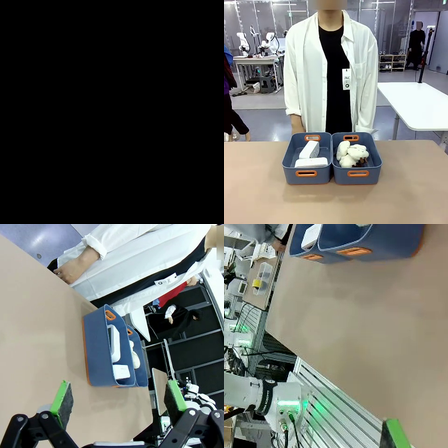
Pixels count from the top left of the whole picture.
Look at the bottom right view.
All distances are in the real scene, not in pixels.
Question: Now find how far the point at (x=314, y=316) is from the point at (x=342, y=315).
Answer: Roughly 14.7 cm.

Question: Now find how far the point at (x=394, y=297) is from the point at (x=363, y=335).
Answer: Roughly 9.9 cm.

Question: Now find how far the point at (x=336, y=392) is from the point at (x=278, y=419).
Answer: Roughly 26.1 cm.

